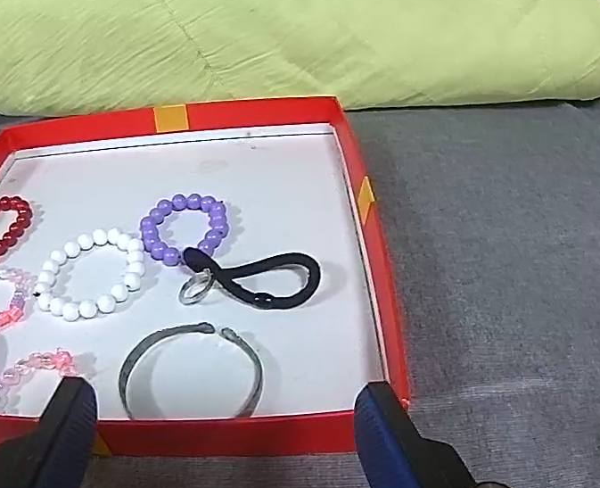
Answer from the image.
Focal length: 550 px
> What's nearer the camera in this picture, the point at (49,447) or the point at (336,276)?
the point at (49,447)
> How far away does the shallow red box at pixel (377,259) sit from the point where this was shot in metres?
0.266m
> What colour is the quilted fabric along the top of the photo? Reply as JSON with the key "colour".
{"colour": "yellow-green"}
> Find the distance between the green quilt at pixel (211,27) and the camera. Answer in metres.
0.423m
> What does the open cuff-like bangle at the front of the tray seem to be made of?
It seems to be made of metal.
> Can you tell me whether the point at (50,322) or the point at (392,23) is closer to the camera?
the point at (50,322)
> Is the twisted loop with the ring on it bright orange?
No, it's black.
